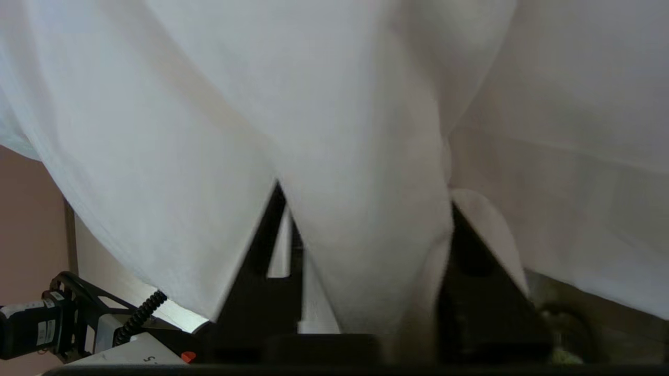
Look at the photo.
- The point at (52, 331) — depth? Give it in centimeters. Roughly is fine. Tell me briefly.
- The camera is 54 cm from the point at (52, 331).
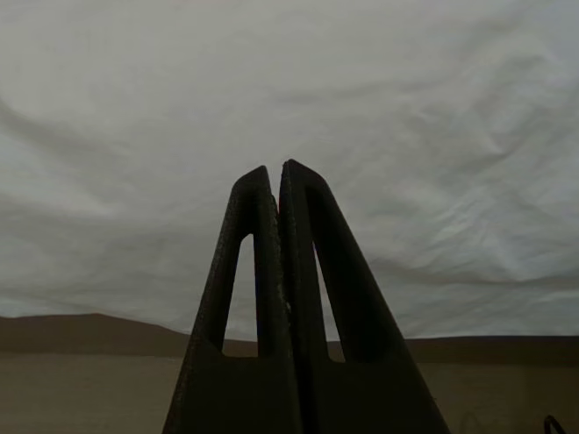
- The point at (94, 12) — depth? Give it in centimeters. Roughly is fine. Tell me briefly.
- The camera is 33 cm from the point at (94, 12).
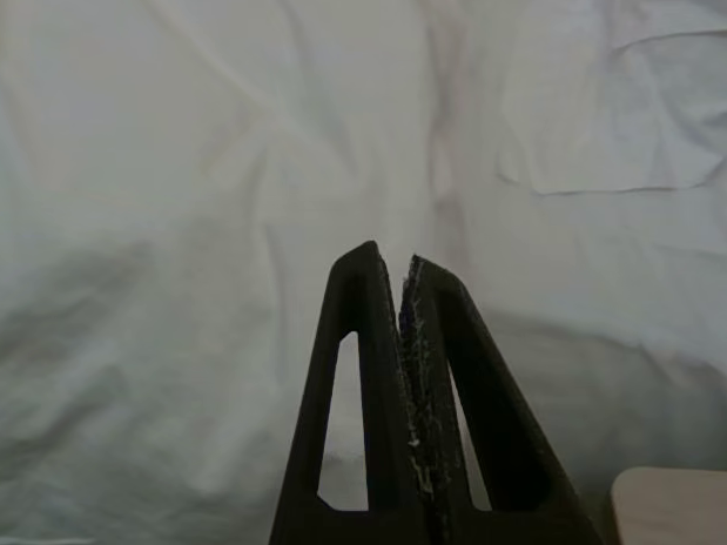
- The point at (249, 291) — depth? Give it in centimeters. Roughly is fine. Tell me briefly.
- The camera is 31 cm from the point at (249, 291).
